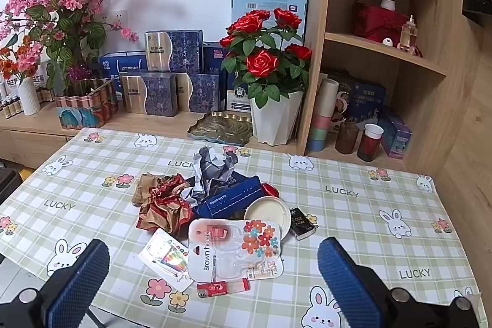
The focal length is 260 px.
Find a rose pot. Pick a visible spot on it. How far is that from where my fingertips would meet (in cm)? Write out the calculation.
Where the fingertips would meet: at (216, 241), depth ≈ 12.9 cm
Rose pot: at (273, 122), depth ≈ 76.1 cm
Ahead = object depth - fingertip depth = 76.1 - 12.9 = 63.2 cm
Right of the fingertips ≈ 17.7 cm
Down from the fingertips ≈ -17.7 cm
Straight-line distance = sqrt(ahead^2 + right^2 + down^2) = sqrt(63.2^2 + 17.7^2 + (-17.7)^2) = 68.0 cm
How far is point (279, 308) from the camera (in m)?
0.367
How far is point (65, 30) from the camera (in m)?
0.847
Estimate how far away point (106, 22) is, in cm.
101.4
